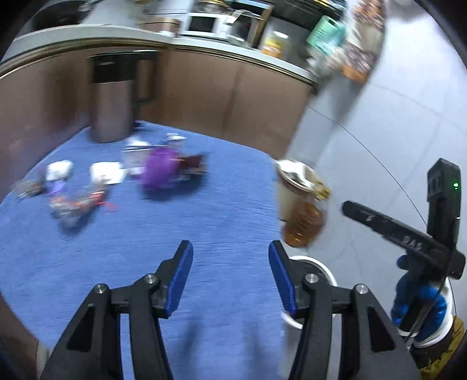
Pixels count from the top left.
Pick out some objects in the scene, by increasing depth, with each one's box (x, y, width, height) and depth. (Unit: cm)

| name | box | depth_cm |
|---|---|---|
| purple object | [141, 147, 39, 43] | 26.6 |
| white tissue | [90, 162, 36, 23] | 29.1 |
| stainless steel thermal jug | [89, 50, 70, 93] | 32.6 |
| white tissue | [126, 136, 25, 10] | 35.7 |
| brown plastic bottle | [284, 187, 46, 60] | 76.5 |

